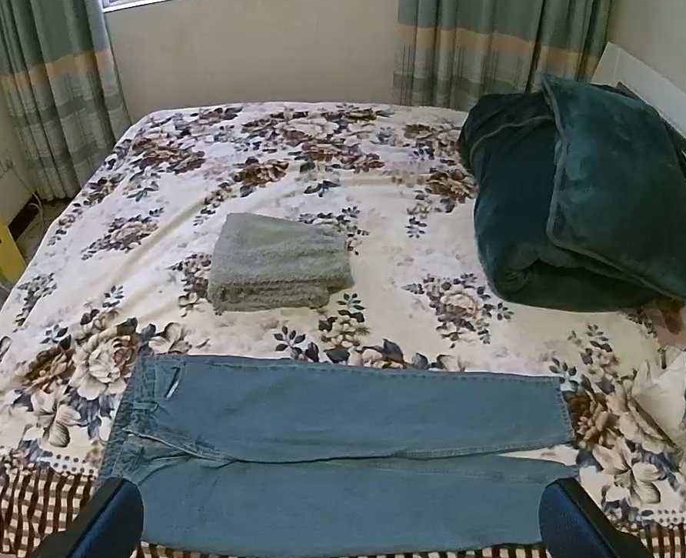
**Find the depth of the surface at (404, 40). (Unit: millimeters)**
1742

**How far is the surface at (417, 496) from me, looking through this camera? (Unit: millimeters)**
679

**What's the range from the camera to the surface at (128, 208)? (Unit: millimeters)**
1266

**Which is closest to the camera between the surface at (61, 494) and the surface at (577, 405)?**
surface at (61, 494)

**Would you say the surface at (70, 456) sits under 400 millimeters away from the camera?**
no

